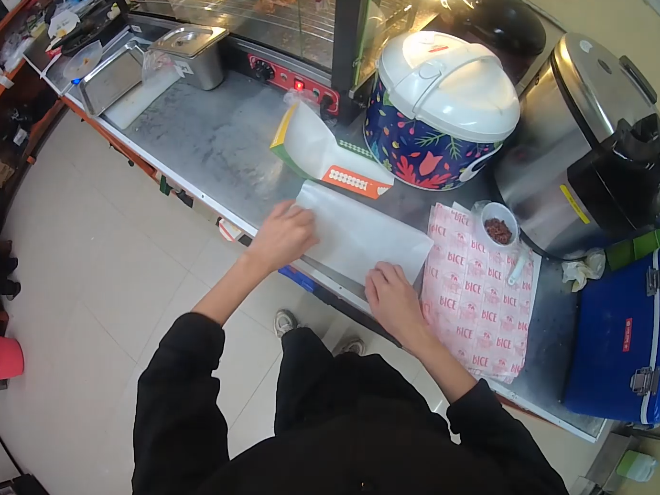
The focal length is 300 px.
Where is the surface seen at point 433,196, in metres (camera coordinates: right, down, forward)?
(0.209, -0.104, 0.566)

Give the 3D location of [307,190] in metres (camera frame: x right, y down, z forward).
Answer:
(-0.040, -0.102, 0.517)

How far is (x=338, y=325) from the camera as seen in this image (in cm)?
134.5

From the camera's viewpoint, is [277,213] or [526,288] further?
[526,288]

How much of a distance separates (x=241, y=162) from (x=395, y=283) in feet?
1.22

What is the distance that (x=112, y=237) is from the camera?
1.55 m

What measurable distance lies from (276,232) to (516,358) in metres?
0.49

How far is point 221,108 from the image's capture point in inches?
23.33

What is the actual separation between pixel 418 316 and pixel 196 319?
1.015ft

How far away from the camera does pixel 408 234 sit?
0.48m

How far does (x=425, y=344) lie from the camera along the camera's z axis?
374 mm

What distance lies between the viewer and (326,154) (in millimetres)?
546

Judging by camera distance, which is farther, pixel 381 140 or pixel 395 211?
pixel 395 211

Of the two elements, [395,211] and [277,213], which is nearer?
[277,213]

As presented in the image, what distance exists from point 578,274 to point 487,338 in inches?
11.81

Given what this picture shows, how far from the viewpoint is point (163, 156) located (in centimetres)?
54.0

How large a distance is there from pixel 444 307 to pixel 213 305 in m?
0.37

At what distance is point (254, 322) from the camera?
1.24 m

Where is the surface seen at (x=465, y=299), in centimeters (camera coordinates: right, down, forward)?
(24.4, 9.4, 48.6)

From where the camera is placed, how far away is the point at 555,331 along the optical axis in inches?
19.00

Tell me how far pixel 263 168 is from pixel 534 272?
60.9 centimetres
